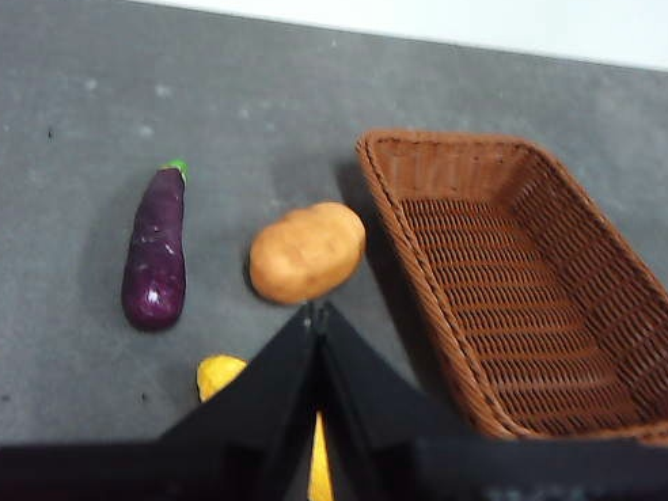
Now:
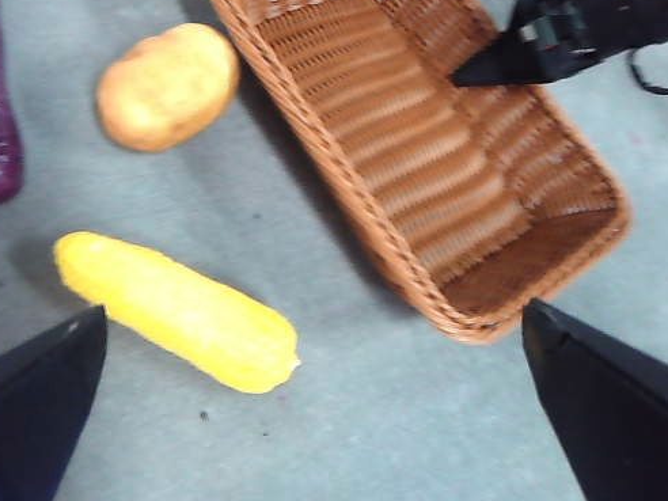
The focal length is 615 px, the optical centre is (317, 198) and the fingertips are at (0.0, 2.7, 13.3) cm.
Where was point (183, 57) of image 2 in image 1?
[322, 224]
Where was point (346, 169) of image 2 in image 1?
[449, 312]
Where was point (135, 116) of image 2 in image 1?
[277, 266]
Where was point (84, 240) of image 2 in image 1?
[223, 361]
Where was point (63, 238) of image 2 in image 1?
[206, 360]
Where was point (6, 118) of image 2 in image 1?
[179, 260]
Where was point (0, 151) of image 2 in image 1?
[170, 283]
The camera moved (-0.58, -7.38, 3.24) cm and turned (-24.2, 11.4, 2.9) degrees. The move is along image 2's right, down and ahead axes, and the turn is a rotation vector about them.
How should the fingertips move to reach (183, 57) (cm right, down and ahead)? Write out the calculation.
Same point in image 1: (322, 224)
Lens distortion: small
Corrected for the turn = (322, 224) rotated by (24.2, -11.4, -2.9) degrees = (186, -48)
Shift in y = -48 − 57 = -105 px
Pixels from centre = -48 − 198 = -246 px
Depth = (focal length × move down − pixels from centre × move ahead) / shift = (615 × (-7.38) − (-246) × 3.24) / (-105) = (-4538.7 − (-797.04)) / (-105) = -3741.66 / (-105) = 35.6 cm
Right of the camera = (x − centre x) × depth / focal length = (183 − 317) × 35.6 / 615 = -7.8 cm
Down from the camera = (y − centre y) × depth / focal length = (57 − 198) × 35.6 / 615 = -8.2 cm
Offset = (right, down, depth) − fingertips = (-7.8, -8.2, 35.6) − (0.0, 2.7, 13.3) = (-7.8, -10.9, 22.3) cm
Between the fingers? no
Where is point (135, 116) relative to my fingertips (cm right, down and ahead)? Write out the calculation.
Same point in image 1: (277, 266)
Lens distortion: small
Corrected for the turn = (277, 266) rotated by (24.2, -11.4, -2.9) degrees = (141, 2)
Shift in y = 2 − 116 = -114 px
Pixels from centre = 2 − 198 = -196 px
Depth = (focal length × move down − pixels from centre × move ahead) / shift = (615 × (-7.38) − (-196) × 3.24) / (-114) = (-4538.7 − (-635.04)) / (-114) = -3903.66 / (-114) = 34.2 cm
Right of the camera = (x − centre x) × depth / focal length = (135 − 317) × 34.2 / 615 = -10.1 cm
Down from the camera = (y − centre y) × depth / focal length = (116 − 198) × 34.2 / 615 = -4.6 cm
Offset = (right, down, depth) − fingertips = (-10.1, -4.6, 34.2) − (0.0, 2.7, 13.3) = (-10.1, -7.3, 20.9) cm
Between the fingers? no
